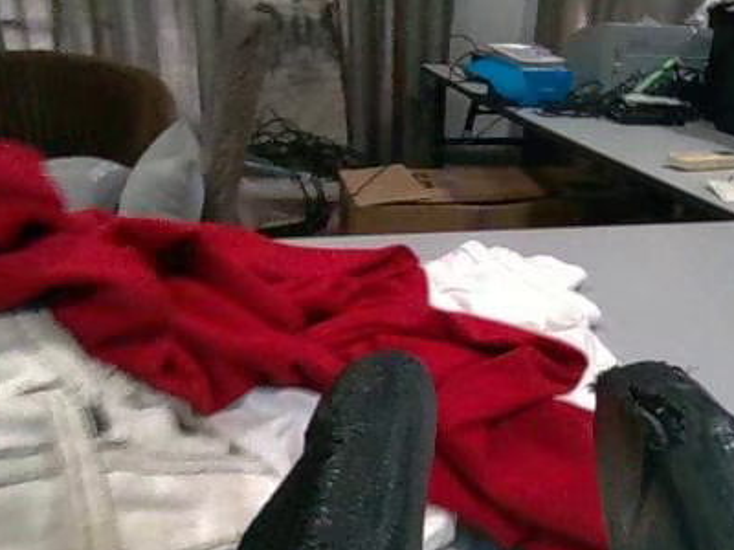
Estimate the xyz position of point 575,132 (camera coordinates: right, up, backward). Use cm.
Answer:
(37.0, 25.2, -130.6)

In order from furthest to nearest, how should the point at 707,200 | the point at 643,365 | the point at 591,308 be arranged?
1. the point at 707,200
2. the point at 591,308
3. the point at 643,365

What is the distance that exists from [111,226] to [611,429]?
0.783 ft

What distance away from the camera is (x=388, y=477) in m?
0.068

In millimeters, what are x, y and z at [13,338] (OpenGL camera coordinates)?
(-92, -17, -205)

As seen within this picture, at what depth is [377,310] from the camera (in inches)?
14.10

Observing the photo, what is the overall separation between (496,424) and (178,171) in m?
1.197

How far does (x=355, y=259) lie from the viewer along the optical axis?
508 millimetres

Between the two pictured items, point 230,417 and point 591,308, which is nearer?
point 230,417

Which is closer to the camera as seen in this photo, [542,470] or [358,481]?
[358,481]

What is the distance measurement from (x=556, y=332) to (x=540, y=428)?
0.703 feet

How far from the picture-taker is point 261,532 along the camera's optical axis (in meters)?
0.065

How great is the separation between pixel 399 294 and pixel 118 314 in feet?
0.891

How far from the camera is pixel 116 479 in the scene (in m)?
0.193

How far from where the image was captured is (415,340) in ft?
1.120

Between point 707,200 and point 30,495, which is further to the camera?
point 707,200

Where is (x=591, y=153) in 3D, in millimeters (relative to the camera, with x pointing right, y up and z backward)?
(361, 196, -1177)

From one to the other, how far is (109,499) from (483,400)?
0.533ft

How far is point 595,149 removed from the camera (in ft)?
3.864

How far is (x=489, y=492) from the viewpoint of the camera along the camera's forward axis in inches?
11.14

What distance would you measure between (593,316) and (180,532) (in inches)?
16.43

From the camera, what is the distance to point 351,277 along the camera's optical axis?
475 mm

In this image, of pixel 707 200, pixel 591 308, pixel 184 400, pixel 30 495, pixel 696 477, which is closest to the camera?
pixel 696 477
